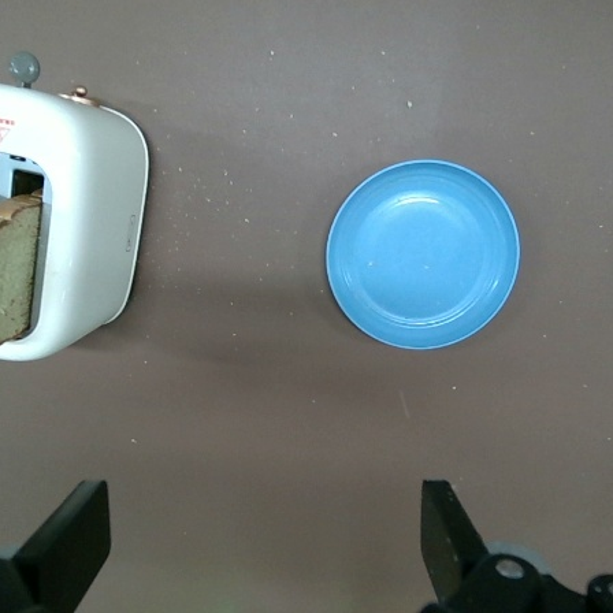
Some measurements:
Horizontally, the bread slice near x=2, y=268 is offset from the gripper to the left.
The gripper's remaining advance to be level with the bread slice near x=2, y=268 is 220 millimetres.
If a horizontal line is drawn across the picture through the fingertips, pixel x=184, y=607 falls below it.
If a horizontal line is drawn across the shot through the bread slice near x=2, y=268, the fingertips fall below it.
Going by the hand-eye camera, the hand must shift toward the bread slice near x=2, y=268 up.
